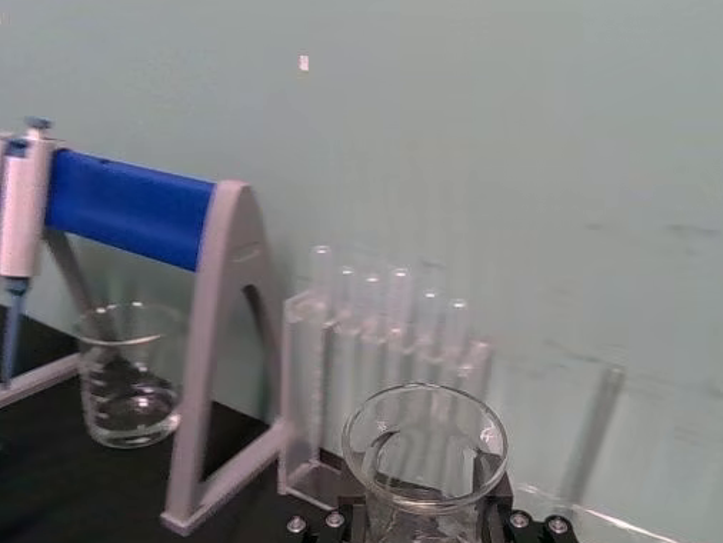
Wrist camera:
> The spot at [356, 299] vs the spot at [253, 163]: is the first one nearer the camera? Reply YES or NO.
YES
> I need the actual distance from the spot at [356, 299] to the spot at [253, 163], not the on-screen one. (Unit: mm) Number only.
174
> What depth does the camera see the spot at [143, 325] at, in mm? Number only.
577
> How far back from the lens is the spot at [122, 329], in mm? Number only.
573
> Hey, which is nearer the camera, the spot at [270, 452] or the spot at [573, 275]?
spot at [573, 275]
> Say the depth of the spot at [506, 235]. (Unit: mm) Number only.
407
